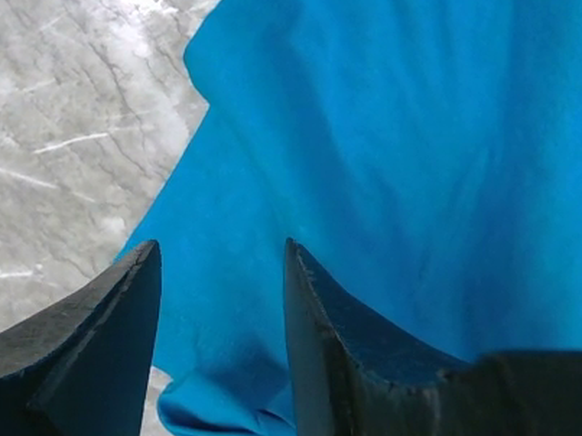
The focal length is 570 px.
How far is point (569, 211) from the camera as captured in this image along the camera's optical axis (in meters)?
0.182

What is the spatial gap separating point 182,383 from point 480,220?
113 mm

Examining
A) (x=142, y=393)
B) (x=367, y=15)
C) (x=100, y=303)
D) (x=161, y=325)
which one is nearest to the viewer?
(x=100, y=303)

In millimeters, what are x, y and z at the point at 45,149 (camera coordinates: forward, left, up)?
(203, 91, 25)

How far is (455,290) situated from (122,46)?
5.55 inches

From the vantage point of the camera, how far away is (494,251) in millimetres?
192

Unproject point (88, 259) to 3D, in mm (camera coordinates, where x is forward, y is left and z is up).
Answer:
(217, 79, -16)

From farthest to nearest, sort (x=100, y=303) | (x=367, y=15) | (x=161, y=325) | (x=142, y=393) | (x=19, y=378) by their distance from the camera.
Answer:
(x=161, y=325)
(x=367, y=15)
(x=142, y=393)
(x=100, y=303)
(x=19, y=378)

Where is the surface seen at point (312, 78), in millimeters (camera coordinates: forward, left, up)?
(171, -6, 42)

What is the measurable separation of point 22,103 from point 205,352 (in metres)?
0.118

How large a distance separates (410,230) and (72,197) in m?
0.124

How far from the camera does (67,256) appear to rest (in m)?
0.218

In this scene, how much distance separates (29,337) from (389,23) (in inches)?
5.14

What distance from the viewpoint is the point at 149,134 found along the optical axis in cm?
19.7

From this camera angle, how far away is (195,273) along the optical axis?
21.3 cm

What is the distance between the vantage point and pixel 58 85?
0.194 m

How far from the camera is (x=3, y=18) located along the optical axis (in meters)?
0.187

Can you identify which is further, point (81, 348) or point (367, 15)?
point (367, 15)

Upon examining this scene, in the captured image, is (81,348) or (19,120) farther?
(19,120)

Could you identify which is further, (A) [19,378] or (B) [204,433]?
(B) [204,433]

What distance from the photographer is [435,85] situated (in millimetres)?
173

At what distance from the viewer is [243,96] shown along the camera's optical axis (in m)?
0.161

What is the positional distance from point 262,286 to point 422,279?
0.057 metres
